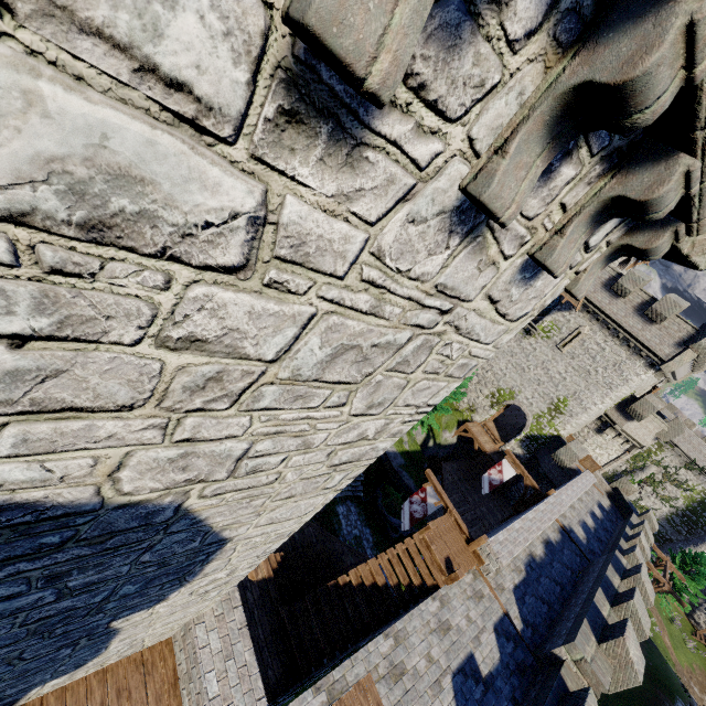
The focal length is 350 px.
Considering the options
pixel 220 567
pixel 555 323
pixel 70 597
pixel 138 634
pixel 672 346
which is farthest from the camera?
pixel 555 323

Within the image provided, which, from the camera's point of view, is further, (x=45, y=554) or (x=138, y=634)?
(x=138, y=634)

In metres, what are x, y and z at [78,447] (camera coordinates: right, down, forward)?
(-1.38, 0.48, 1.78)

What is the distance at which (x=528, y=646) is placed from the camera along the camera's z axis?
12492mm

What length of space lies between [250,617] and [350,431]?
10.6 m

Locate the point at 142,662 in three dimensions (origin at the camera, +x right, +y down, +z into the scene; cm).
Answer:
(-394, 580, 662)

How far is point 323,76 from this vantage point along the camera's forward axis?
1.07m

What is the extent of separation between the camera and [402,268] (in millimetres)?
1903

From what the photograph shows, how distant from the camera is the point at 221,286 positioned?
1.46 meters

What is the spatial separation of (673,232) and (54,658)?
7.87 m

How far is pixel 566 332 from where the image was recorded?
30.5 m

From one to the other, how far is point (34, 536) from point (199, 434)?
1204 mm

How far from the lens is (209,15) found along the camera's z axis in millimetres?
864

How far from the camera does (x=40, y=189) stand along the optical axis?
3.15ft

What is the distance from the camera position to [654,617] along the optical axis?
3928cm

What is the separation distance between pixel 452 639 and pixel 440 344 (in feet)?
39.9

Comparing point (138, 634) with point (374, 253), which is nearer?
point (374, 253)

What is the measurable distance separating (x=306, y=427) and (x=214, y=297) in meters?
1.57

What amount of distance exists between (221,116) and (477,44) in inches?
35.7

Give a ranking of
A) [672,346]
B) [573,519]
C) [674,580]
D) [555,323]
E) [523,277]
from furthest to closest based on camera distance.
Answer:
[674,580] → [555,323] → [672,346] → [573,519] → [523,277]

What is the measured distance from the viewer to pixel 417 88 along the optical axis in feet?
4.03

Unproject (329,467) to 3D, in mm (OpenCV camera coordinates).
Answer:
(-254, 1221, 3775)

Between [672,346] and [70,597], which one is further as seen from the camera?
[672,346]
